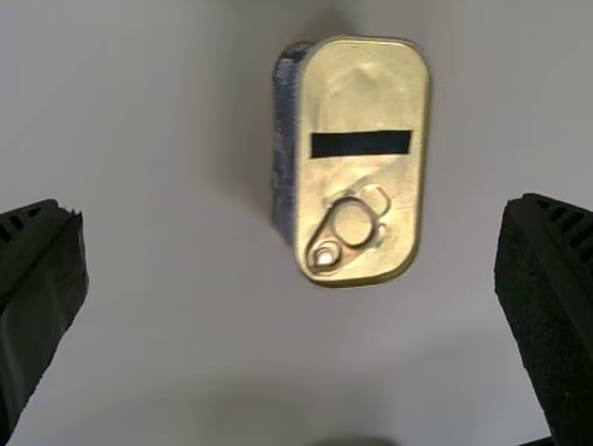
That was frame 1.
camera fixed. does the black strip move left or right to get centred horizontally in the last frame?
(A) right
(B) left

B

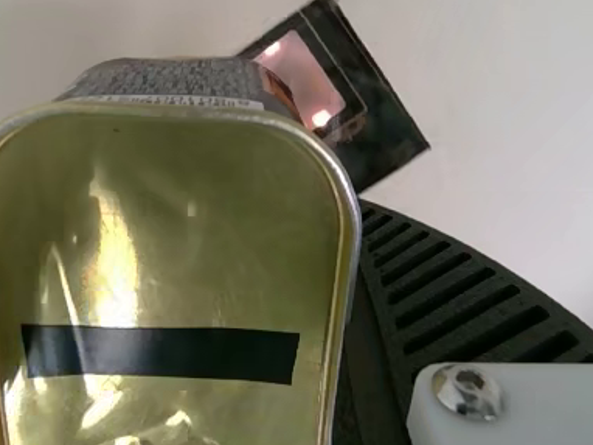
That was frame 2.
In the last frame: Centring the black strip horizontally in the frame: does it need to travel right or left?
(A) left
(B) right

B

